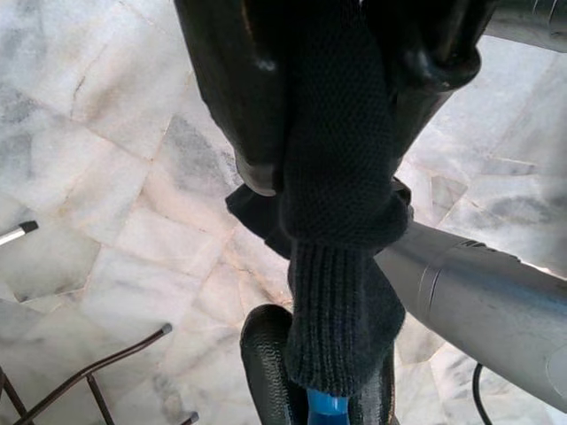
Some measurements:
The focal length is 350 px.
Tell me how far into the scene the spot at 543,34 sits, measured from the camera. Answer in a sentence.
Answer: Measured from the camera, the spot at 543,34 is 28.8 cm away.
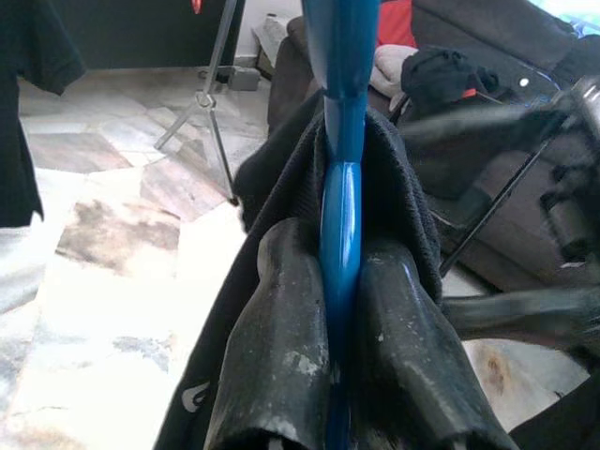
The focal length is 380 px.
Tell me how far into the scene the spot at 390,108 sits, measured from the camera. Answer in a sentence.
Answer: Measured from the camera, the spot at 390,108 is 135.3 cm away.
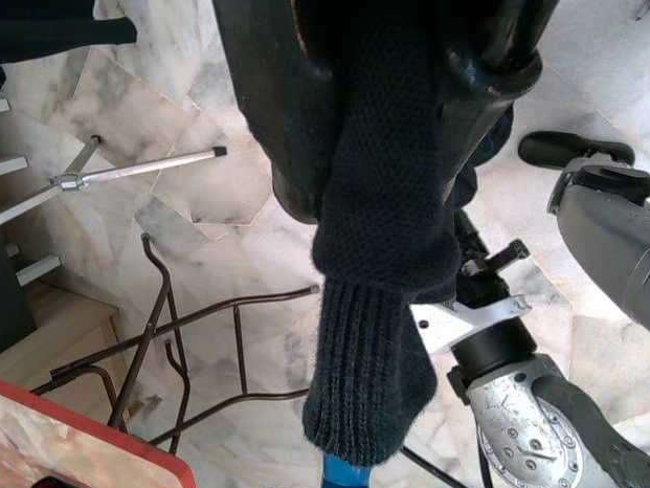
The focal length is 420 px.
Tell me how far into the scene the spot at 597,450 sits, measured from the camera. Answer in a sentence.
Answer: Measured from the camera, the spot at 597,450 is 23.2 cm away.
